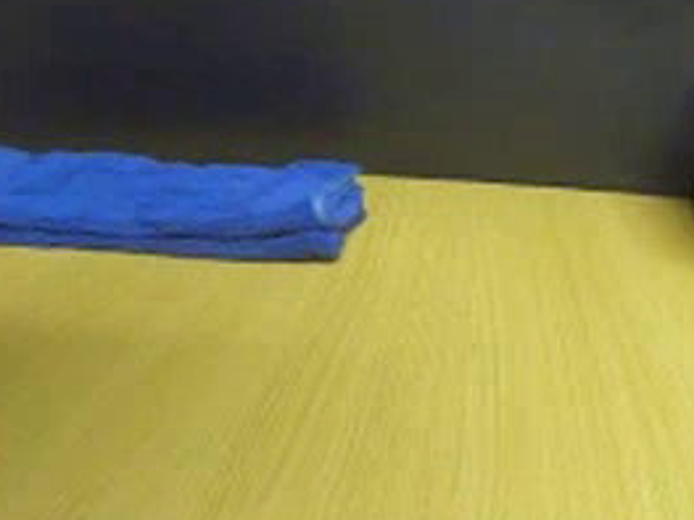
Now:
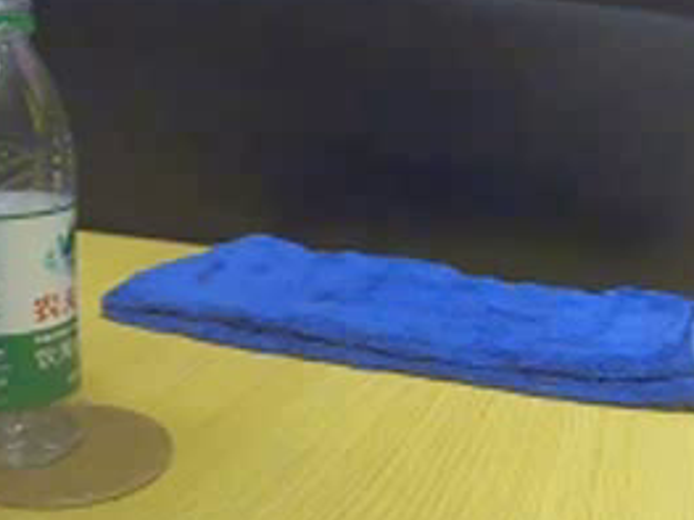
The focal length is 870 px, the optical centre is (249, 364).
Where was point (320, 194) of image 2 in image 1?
[25, 109]
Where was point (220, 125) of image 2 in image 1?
out of view
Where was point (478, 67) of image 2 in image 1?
out of view
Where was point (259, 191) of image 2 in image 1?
out of view
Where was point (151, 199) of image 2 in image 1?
out of view
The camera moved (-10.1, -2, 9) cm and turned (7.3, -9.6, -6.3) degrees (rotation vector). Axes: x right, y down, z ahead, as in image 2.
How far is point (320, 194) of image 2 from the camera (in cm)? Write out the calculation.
Same point in image 1: (25, 109)
Lens distortion: too large to triangulate
Depth by eye ~ 65.0 cm
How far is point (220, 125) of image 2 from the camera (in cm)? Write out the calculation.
Same point in image 1: out of view, so can't triangulate
Depth by eye ~ 64.9 cm
